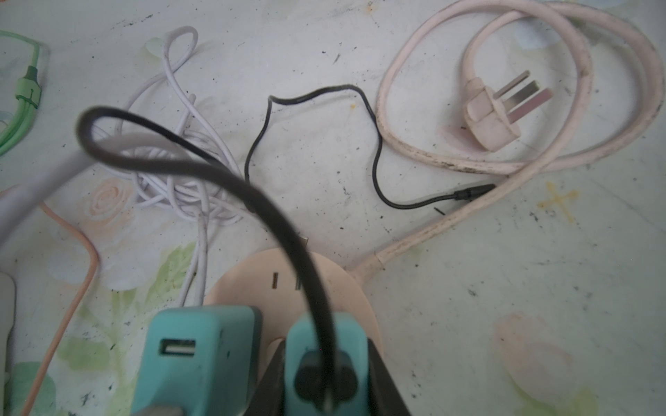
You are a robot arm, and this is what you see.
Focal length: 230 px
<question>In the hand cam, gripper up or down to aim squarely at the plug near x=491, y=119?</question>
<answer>up</answer>
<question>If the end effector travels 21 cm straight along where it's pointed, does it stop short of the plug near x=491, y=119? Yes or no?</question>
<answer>no</answer>
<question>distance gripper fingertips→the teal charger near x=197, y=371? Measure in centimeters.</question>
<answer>approximately 4.5 cm</answer>
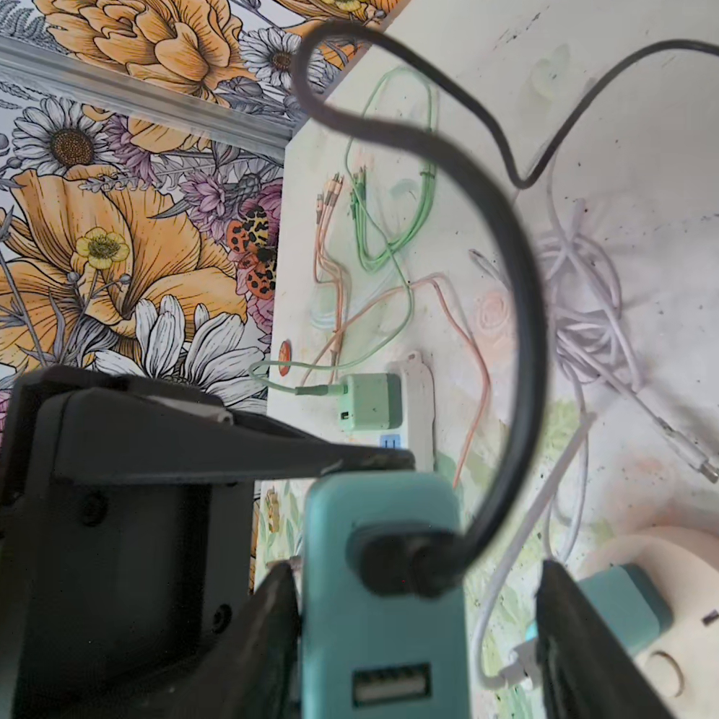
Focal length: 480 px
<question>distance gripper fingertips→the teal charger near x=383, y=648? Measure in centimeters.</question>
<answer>approximately 1.9 cm</answer>
